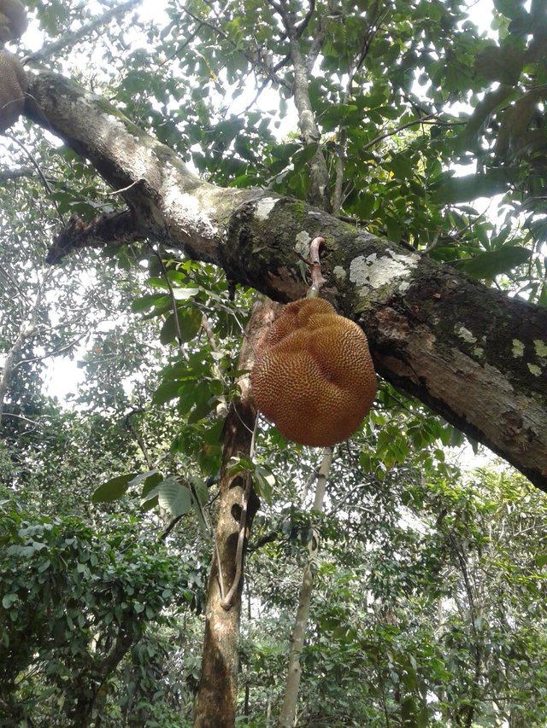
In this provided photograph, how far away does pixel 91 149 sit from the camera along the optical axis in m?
1.56

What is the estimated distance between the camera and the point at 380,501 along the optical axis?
4684 millimetres

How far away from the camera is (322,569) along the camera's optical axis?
342 cm

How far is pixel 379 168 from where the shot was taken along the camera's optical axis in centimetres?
238

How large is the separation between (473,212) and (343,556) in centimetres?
341

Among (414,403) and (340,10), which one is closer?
(414,403)

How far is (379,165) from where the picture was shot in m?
1.91

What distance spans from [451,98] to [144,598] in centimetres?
291

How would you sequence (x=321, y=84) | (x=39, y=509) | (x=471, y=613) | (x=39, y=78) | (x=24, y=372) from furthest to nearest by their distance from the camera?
(x=24, y=372) → (x=39, y=509) → (x=471, y=613) → (x=321, y=84) → (x=39, y=78)

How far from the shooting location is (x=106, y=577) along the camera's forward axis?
253 centimetres

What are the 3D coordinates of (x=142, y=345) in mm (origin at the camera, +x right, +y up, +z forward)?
(-1682, 241, 6781)

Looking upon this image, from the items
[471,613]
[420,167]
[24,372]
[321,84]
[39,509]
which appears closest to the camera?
[321,84]

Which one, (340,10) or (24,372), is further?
(24,372)

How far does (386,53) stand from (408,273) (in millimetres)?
1870

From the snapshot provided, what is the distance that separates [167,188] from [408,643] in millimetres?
2781

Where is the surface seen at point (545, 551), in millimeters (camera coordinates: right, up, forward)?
(2171, -1499, 4219)

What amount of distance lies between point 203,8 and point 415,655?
12.8 feet

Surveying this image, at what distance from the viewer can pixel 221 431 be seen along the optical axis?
1.82m

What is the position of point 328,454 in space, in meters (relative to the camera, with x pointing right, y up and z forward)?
(0.40, -0.66, 3.87)

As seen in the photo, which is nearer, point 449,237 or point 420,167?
point 449,237

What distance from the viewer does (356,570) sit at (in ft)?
13.9

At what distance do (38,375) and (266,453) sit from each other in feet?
17.2

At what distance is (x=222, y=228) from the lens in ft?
3.84
